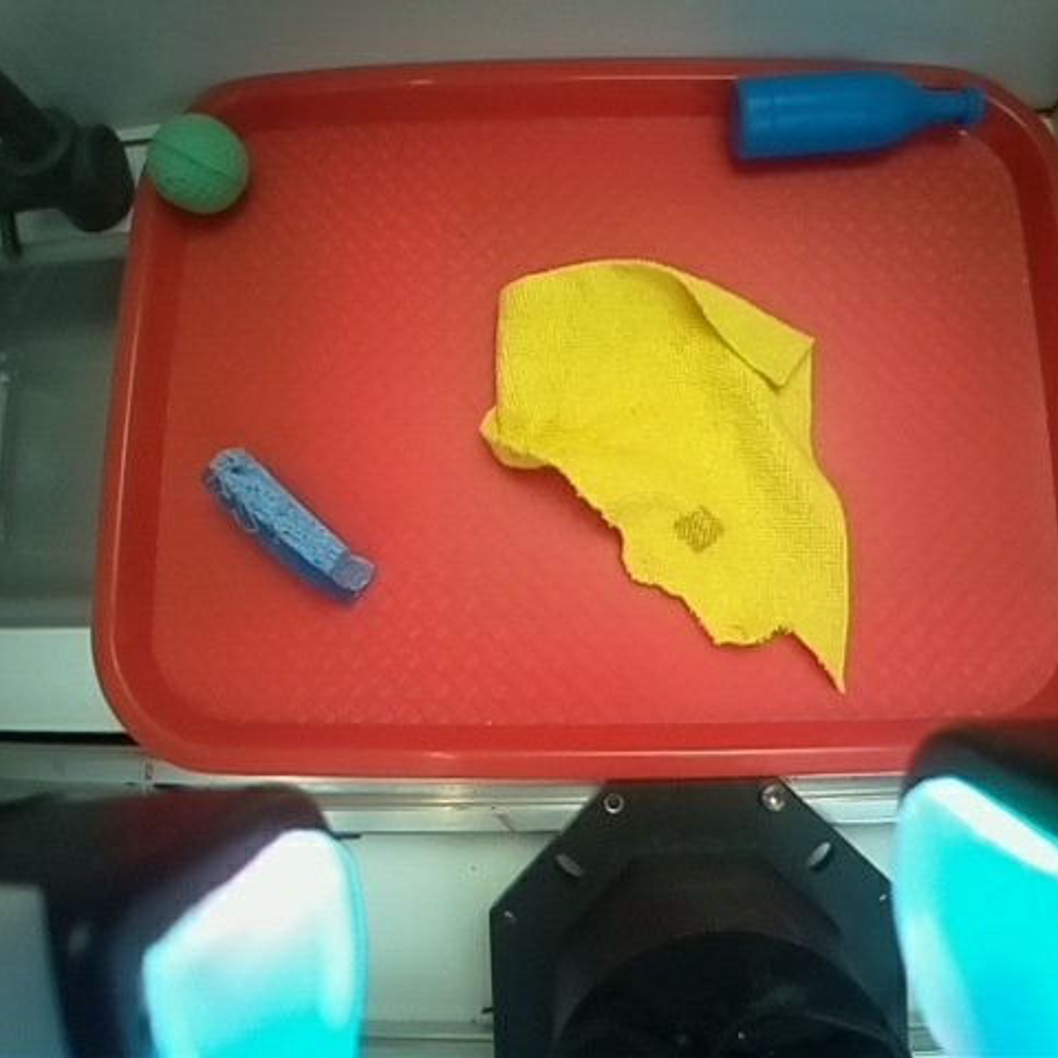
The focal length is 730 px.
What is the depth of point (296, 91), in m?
0.303
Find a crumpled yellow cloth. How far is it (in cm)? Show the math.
Position in the image: (677, 452)
Opposite edges: (501, 292), (849, 555)
Size in the image = √((849 − 501)² + (555 − 292)²) = 436 px
True size ≈ 17.0 cm
Distance from the camera = focal length × true size / size in the image = 730 × 17.0 / 436 = 28.5 cm
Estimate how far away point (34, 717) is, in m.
0.286
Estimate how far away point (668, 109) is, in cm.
31.2
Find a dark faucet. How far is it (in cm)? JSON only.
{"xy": [42, 159], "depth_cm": 27.9}
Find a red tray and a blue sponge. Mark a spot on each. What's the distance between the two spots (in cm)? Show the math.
Red tray: pixel (605, 739), depth ≈ 27.4 cm
Blue sponge: pixel (287, 525), depth ≈ 26.4 cm
Gap across the image ≈ 14.1 cm
Depth gap = 27.4 − 26.4 = 1.0 cm
Straight-line distance = √(gap across the image² + depth gap²) = √(14.1² + 1.0²) = 14.1 cm
